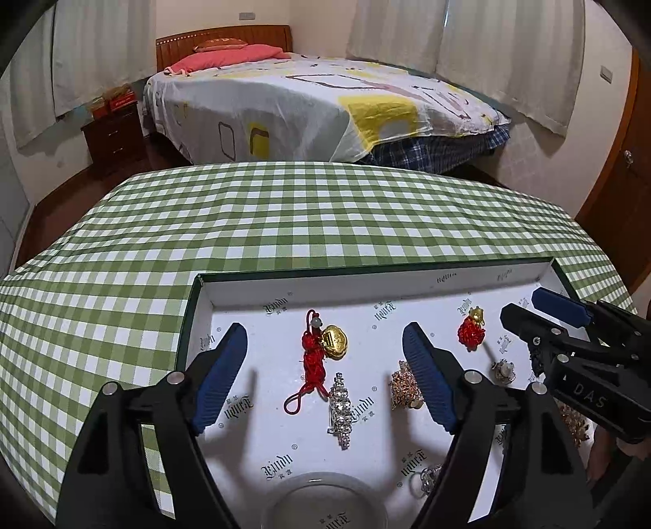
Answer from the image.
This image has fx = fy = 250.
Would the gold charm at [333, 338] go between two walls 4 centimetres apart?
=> Yes
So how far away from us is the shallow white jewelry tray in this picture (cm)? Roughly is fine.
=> ~11 centimetres
